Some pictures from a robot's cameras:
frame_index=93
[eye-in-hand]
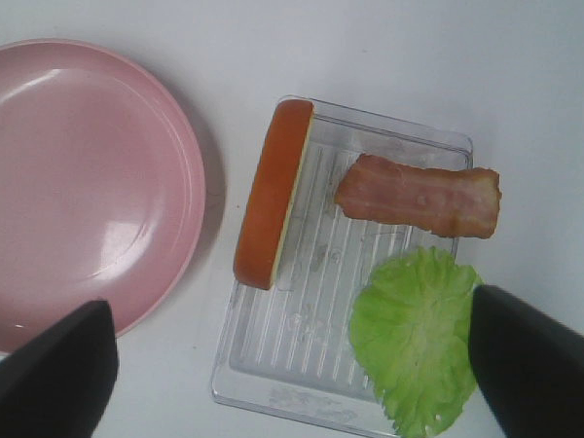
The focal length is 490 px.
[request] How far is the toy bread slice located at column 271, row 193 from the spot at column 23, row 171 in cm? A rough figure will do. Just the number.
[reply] 22
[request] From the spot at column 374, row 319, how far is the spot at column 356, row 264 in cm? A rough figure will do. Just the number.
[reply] 4
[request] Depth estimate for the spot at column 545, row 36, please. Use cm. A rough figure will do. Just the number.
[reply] 37
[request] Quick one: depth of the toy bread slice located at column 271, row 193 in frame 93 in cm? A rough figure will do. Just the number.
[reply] 22
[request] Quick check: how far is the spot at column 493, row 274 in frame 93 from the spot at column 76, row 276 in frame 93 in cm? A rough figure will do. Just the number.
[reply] 30
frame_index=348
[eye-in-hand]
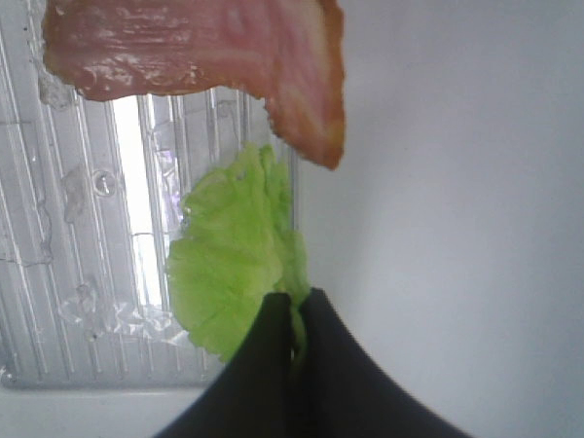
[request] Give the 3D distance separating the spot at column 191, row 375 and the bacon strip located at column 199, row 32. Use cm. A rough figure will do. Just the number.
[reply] 14
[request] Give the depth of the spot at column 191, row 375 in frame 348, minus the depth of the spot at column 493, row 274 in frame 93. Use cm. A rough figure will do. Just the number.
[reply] -15
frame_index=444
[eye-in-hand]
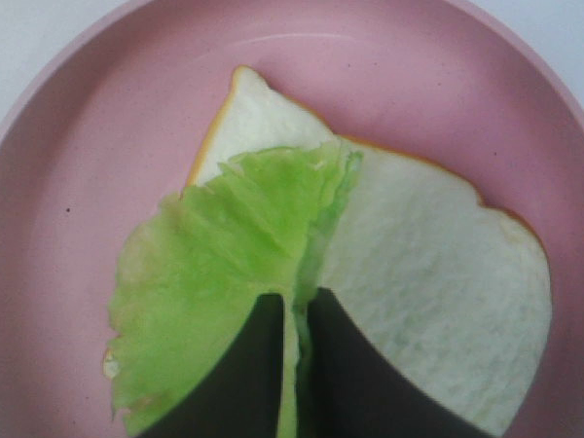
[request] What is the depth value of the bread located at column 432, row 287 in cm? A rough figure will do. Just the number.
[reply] 16
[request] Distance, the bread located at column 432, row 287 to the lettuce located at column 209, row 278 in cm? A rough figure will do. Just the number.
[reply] 7
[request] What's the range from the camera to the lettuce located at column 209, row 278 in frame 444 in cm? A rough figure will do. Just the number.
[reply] 15
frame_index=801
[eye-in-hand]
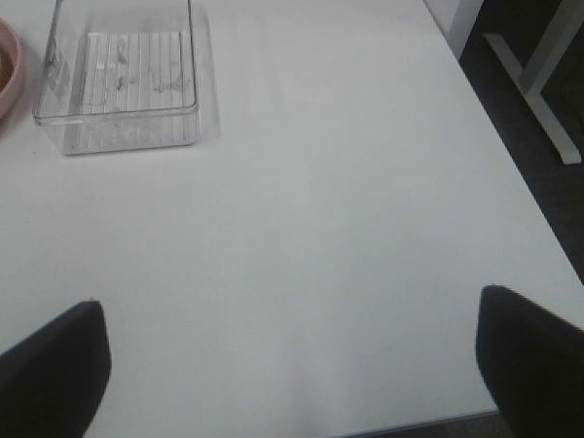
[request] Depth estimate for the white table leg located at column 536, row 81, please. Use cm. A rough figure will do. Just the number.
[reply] 141
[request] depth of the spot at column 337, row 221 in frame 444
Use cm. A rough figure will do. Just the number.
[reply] 15
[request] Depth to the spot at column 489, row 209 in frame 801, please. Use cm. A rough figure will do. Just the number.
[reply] 42
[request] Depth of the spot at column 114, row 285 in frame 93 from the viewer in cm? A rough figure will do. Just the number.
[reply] 34
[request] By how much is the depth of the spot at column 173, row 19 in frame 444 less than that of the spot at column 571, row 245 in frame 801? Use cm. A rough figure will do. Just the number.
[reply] 106
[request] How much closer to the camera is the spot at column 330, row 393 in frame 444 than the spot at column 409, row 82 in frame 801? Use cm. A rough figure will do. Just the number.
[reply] 42
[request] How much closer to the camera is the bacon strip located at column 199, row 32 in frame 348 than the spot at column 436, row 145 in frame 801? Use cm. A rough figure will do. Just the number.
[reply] 31
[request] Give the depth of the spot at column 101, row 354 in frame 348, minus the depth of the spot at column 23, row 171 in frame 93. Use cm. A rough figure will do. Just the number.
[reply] -14
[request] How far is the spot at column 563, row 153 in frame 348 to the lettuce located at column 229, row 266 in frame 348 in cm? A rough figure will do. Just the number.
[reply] 12
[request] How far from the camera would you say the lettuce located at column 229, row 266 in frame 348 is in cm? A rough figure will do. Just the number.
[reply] 17
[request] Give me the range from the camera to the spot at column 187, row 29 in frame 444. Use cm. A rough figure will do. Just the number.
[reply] 16
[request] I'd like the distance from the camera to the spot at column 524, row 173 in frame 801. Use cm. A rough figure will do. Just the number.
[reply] 133
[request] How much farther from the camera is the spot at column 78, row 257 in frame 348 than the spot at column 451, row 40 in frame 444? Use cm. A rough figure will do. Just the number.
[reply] 3
